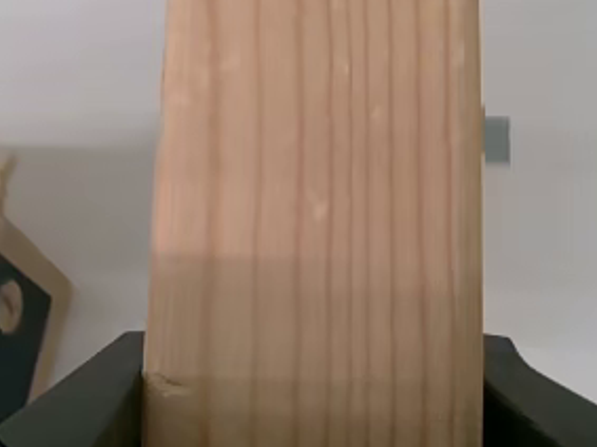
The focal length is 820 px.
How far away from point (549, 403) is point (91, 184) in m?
0.351

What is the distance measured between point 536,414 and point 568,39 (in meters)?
0.364

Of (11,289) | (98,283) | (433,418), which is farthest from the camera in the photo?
(98,283)

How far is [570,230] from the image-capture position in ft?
1.218

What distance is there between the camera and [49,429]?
7.3 cm

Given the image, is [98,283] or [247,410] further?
[98,283]

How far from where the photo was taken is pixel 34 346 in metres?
0.348

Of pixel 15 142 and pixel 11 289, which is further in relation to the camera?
pixel 15 142

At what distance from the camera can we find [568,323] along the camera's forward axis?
0.355 metres

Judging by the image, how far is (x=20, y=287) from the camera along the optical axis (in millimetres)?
331

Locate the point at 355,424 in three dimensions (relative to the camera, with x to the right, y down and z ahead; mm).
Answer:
(6, 21, 85)

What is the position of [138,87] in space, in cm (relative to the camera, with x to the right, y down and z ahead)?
(-8.6, -7.3, 42.9)

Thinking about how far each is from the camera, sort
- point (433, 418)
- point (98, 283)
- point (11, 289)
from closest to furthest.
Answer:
point (433, 418) → point (11, 289) → point (98, 283)

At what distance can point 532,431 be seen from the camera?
7.9 cm

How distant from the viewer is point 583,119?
392 millimetres

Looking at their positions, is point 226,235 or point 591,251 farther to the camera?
point 591,251

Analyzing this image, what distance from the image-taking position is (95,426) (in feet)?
0.243

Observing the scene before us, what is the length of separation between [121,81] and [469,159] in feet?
1.202

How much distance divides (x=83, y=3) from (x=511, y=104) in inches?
9.55

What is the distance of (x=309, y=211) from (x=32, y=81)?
1.271 ft

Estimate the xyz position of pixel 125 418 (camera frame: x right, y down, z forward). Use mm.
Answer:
(-17, 19, 80)

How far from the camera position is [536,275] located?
1.197 ft
